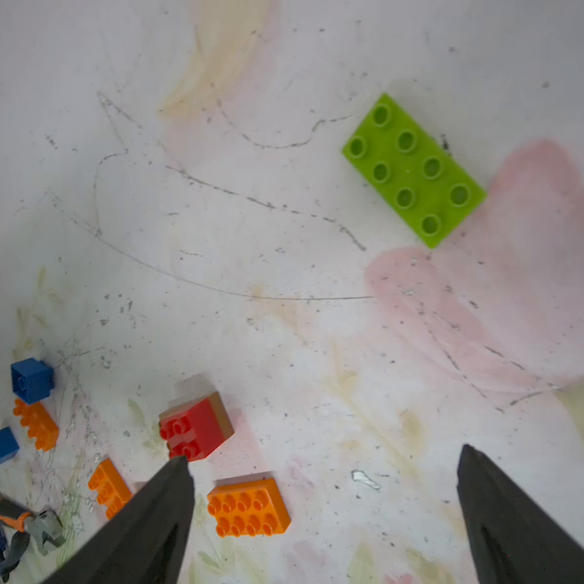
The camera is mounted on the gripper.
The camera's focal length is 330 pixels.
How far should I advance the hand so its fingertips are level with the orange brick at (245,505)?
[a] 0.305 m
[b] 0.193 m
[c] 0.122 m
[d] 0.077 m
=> [d]
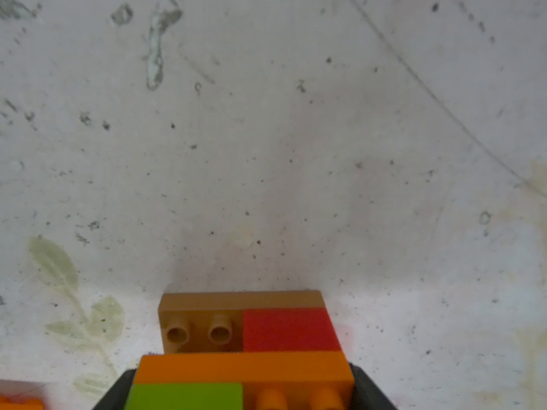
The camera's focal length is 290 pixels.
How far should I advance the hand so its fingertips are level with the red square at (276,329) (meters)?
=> 0.014 m.
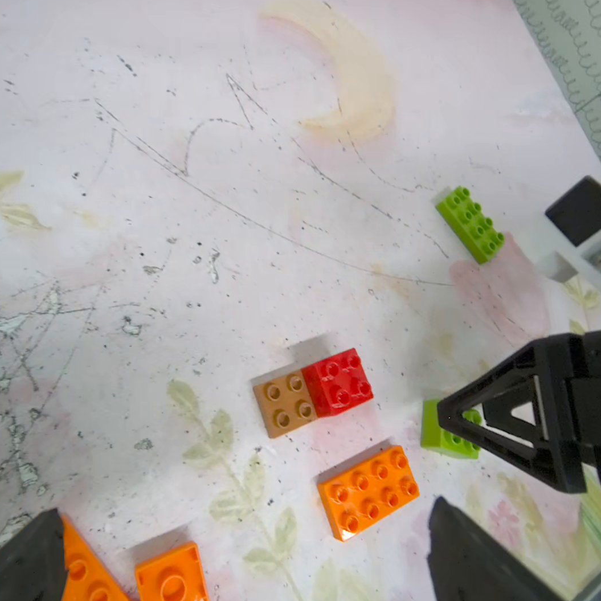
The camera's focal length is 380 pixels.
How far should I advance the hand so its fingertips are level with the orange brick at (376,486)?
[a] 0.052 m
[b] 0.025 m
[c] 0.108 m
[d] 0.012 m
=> [c]
